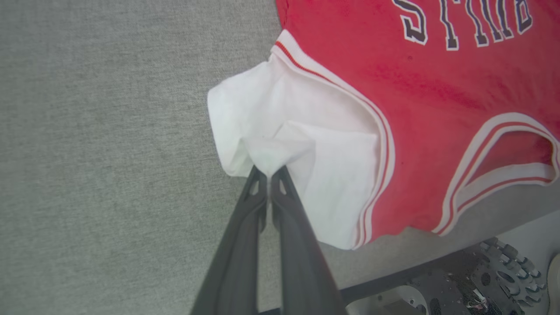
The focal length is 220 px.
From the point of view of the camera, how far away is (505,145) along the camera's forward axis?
16.8 centimetres

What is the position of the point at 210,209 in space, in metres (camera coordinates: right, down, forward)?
(-0.045, 0.039, 0.136)

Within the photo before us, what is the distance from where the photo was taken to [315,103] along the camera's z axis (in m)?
0.140

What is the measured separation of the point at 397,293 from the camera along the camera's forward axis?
15.08 inches

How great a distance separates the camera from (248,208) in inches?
2.89

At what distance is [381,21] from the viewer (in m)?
0.159

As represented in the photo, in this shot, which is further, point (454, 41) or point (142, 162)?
point (454, 41)

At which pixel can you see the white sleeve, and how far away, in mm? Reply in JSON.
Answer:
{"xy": [271, 110], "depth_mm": 134}

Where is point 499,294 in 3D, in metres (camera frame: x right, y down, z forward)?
(0.433, 0.290, 0.391)

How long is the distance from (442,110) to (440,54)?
1.87 inches

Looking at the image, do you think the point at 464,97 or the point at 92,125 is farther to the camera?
the point at 464,97

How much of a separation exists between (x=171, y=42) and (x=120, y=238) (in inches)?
5.01

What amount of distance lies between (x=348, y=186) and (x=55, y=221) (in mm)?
178

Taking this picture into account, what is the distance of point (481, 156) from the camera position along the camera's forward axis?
0.525 feet

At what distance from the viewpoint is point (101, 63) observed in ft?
0.427

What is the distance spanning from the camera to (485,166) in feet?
0.546
